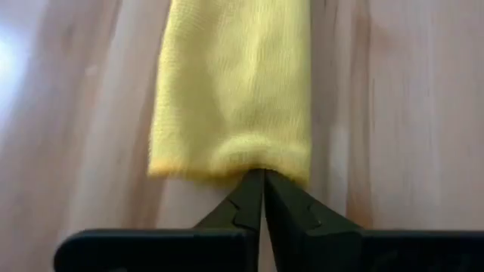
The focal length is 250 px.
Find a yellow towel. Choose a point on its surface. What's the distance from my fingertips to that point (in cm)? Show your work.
Where the fingertips would meet: at (266, 181), depth ≈ 11.0 cm
Yellow towel: at (231, 128), depth ≈ 11.0 cm
Forward = object depth − fingertip depth = 11.0 − 11.0 = 0.0 cm
Right of the fingertips ≈ -1.6 cm
Down from the fingertips ≈ -2.4 cm
Straight-line distance = √(forward² + right² + down²) = √(0.0² + (-1.6)² + (-2.4)²) = 2.9 cm
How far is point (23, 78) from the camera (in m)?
0.131
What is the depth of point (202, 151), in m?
0.107
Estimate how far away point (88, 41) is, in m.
0.135
